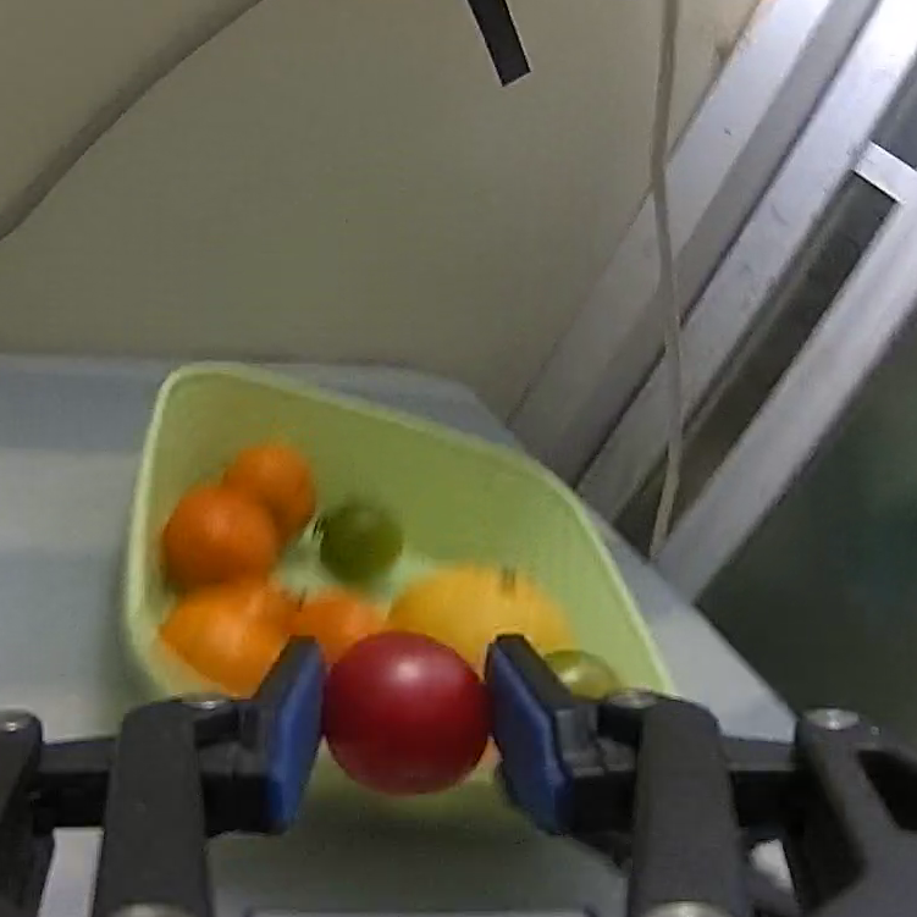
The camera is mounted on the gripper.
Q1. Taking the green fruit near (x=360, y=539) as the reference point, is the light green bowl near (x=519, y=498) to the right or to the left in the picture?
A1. right

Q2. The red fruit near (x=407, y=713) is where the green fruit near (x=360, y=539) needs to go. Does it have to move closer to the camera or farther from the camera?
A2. closer

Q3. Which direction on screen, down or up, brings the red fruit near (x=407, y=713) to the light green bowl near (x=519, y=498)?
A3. up

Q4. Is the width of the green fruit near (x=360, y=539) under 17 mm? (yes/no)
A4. No

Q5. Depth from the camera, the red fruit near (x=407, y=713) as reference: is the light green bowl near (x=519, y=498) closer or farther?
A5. farther

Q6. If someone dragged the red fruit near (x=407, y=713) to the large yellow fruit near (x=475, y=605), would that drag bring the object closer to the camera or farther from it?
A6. farther

